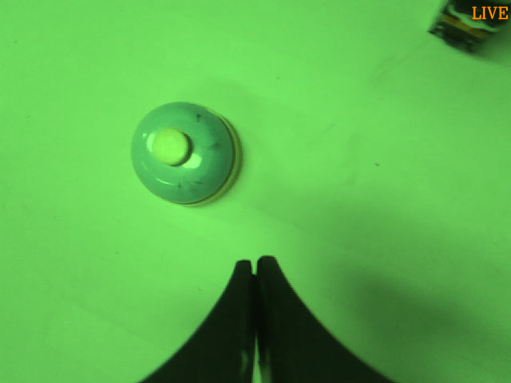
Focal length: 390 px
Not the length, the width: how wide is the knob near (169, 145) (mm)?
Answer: 21 millimeters
